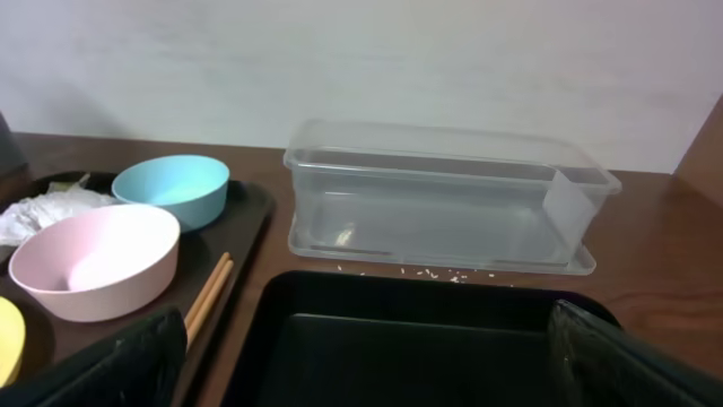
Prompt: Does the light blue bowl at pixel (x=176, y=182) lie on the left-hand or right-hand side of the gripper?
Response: left

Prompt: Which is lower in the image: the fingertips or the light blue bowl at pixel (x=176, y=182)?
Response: the fingertips

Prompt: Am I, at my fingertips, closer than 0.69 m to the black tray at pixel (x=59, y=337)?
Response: yes

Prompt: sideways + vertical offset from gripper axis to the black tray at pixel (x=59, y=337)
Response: 230 mm to the left and 139 mm down

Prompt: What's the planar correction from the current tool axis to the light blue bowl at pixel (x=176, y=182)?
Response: 226 mm to the left and 94 mm down

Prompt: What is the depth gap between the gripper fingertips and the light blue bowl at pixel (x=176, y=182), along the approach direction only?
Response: about 346 mm

